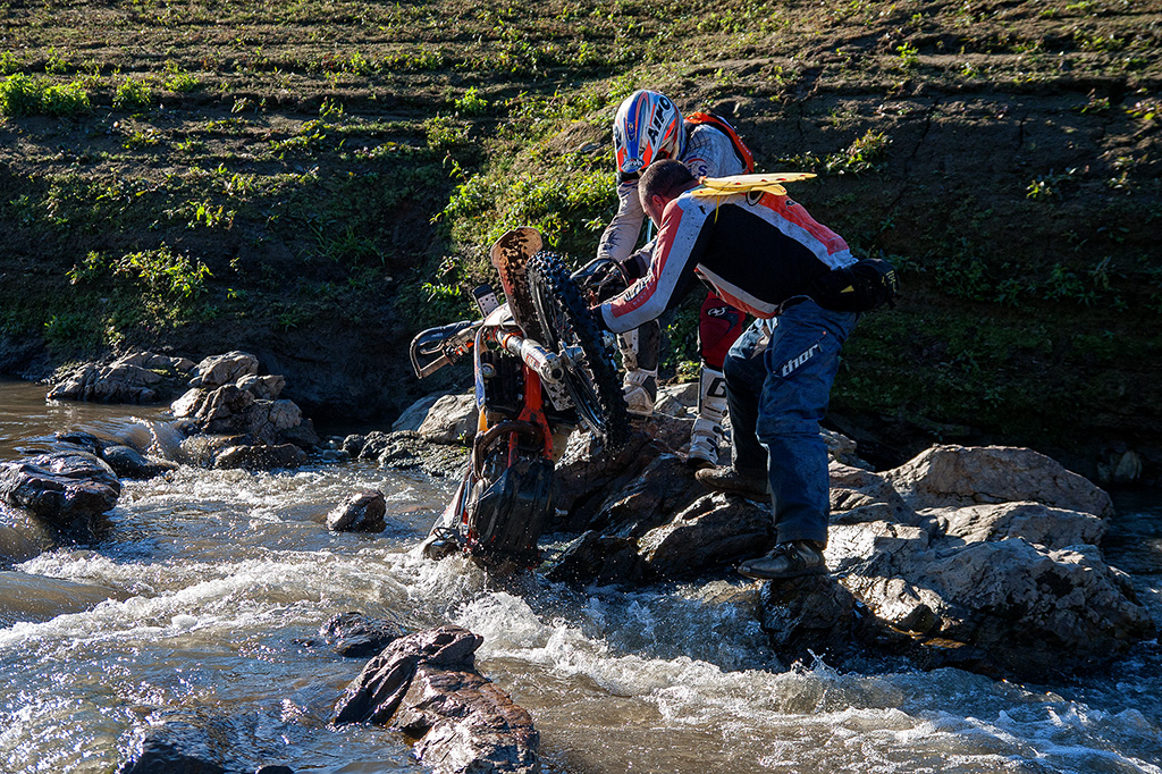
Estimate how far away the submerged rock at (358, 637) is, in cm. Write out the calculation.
Endpoints: (321, 630), (407, 633)
Physical span ≈ 39.8 cm
Span in pixels = √((407 - 321)² + (633 - 630)²) = 86 px
Focal length ≈ 930 px
Distance = focal length × physical span / span in pixels = 930 × 39.8 / 86 = 430.4 cm
